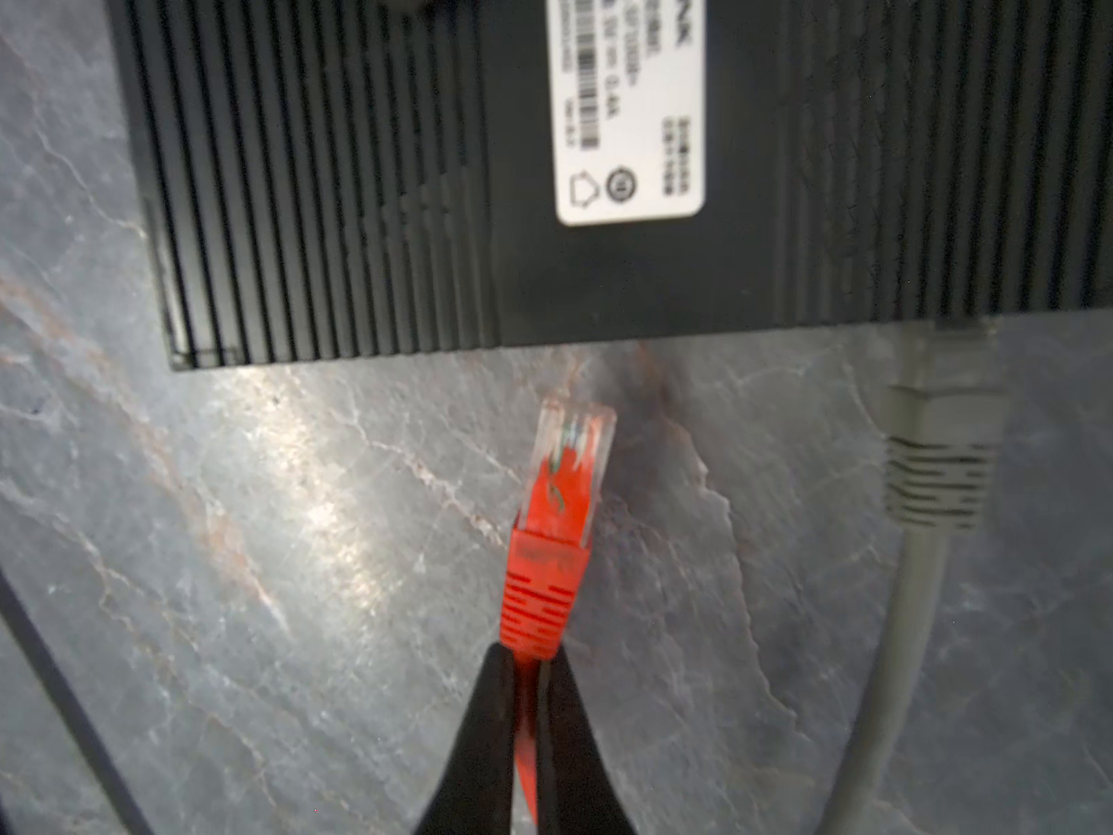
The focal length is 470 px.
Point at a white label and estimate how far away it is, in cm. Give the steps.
Pixel: (626, 47)
Edge pixels: (551, 112), (704, 112)
Apparent span = 704 - 551 = 153 px
Real span ≈ 2.0 cm
Distance = focal length · real span / apparent span = 470 · 2.0 / 153 = 6.1 cm
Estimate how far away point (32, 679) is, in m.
0.118
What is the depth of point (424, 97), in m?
0.063
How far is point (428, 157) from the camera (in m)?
0.065
